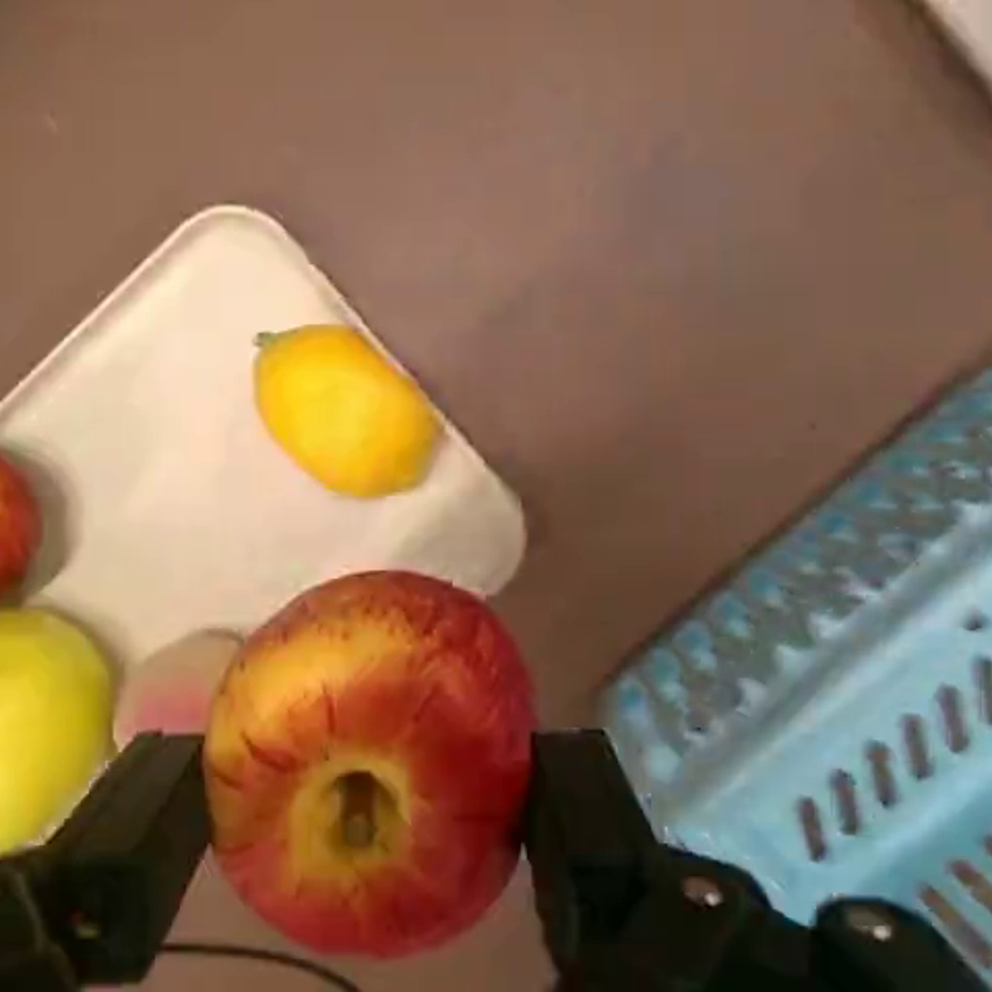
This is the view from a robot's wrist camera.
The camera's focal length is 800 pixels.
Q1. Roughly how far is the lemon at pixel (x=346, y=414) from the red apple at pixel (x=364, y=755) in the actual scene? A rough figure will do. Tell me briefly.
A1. I get 22cm.

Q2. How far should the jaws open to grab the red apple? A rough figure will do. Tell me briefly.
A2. Maybe 5cm.

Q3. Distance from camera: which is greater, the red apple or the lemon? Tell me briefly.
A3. Probably the lemon.

